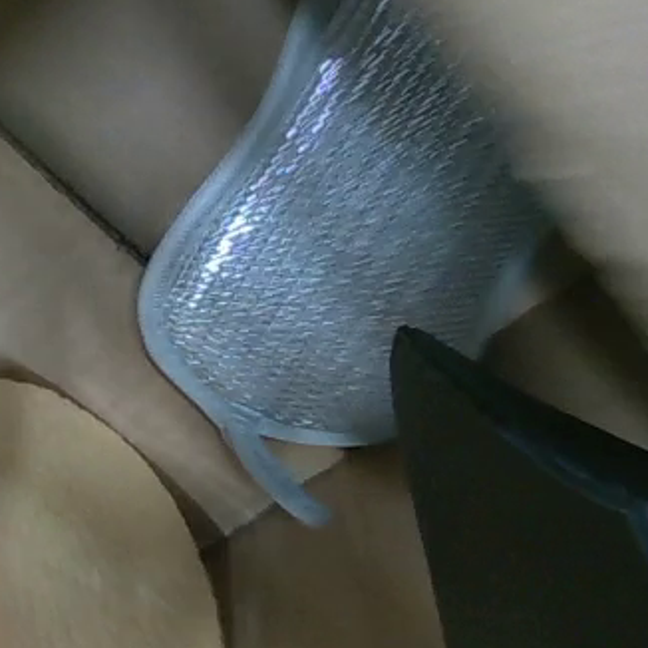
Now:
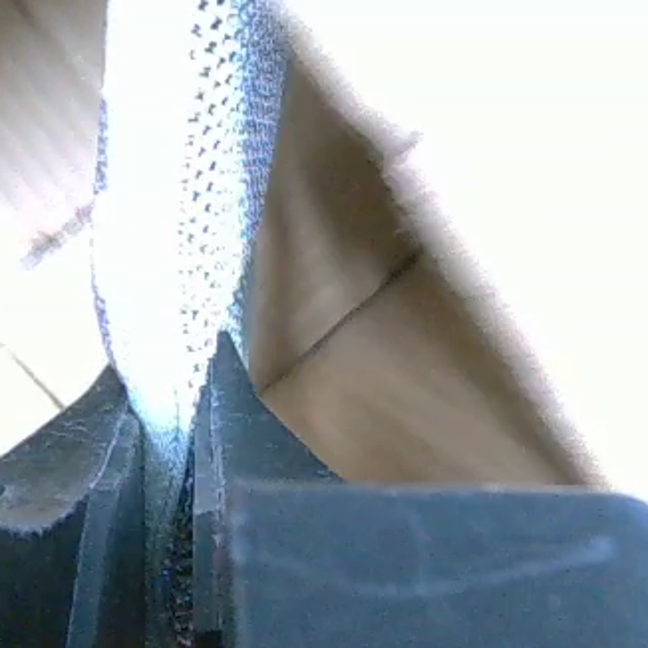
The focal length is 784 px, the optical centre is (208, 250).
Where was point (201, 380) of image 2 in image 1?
moved
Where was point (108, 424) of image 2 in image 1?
on the gripper
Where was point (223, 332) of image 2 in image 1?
moved
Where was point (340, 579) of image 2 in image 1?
on the gripper
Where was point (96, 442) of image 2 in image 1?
on the gripper
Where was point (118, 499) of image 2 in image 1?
on the gripper
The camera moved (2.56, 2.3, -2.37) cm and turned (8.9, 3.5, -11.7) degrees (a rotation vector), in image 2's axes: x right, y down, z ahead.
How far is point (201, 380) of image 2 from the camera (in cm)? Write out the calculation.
Same point in image 1: it moved, so can't triangulate
Depth by eye ≈ 11.5 cm
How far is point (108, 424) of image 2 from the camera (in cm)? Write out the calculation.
Same point in image 1: it moves with the camera, so can't triangulate
Depth by eye ≈ 9.7 cm
